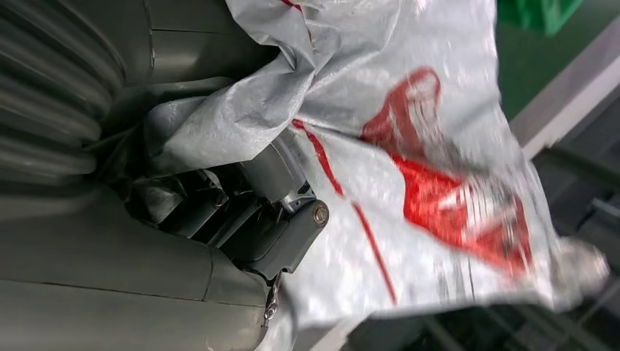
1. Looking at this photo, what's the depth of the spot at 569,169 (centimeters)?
220.8 centimeters
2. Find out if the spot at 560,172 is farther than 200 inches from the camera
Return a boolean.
false
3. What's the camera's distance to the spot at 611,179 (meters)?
2.041 meters
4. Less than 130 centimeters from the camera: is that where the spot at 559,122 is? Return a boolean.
false
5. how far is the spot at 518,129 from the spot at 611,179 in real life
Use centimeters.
66.6 centimeters
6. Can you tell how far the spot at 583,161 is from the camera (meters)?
2.143 meters
